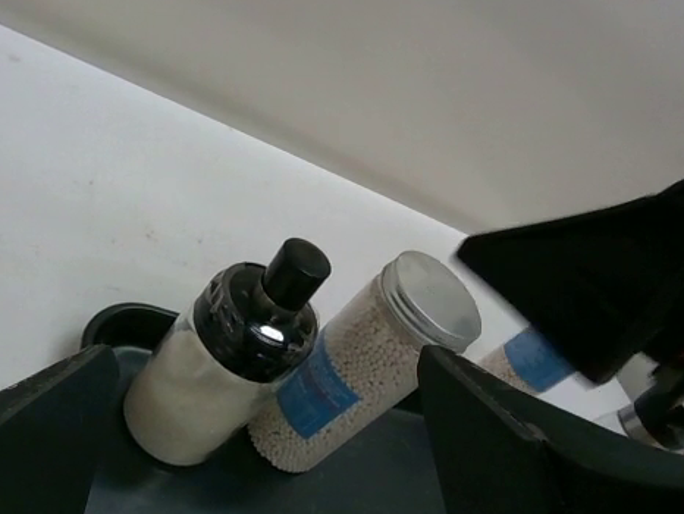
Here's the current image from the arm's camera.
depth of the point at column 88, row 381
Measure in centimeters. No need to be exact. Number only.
12
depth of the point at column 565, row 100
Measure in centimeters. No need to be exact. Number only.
74
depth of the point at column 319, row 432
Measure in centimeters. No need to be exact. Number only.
32
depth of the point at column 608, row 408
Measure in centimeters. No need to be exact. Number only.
72
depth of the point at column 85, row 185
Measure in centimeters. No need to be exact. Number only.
41
